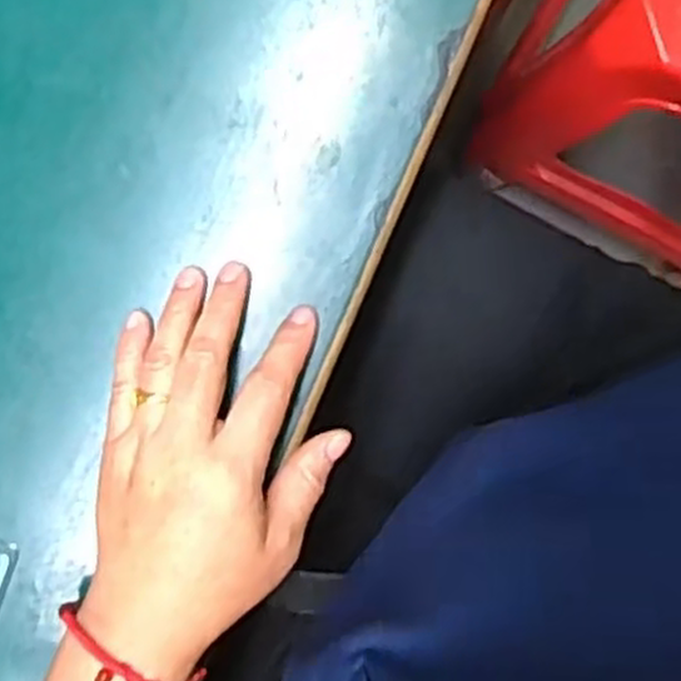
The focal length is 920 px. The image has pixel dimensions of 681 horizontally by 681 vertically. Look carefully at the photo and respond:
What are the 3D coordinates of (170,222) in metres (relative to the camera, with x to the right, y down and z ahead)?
(-0.077, -0.054, 0.403)

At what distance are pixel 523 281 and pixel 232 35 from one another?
235mm

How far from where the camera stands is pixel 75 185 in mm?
399

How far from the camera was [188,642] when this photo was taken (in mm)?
370

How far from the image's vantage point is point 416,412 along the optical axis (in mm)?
557

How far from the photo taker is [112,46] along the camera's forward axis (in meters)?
0.398

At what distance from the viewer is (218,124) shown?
1.315 ft

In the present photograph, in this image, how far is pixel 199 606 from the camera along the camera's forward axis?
1.211 feet

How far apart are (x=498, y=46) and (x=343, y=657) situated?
887 mm

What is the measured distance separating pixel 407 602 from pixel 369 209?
172 millimetres

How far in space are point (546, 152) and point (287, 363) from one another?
2.144 ft

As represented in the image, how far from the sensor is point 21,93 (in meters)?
0.398

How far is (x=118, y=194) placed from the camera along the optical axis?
0.401 metres

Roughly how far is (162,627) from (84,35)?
0.844ft

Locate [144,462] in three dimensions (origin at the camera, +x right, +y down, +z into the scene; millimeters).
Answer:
(-81, 49, 373)

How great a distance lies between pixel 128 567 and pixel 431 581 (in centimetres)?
13.0

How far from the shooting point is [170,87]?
15.77 inches

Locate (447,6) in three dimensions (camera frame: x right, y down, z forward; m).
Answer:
(0.045, -0.146, 0.401)
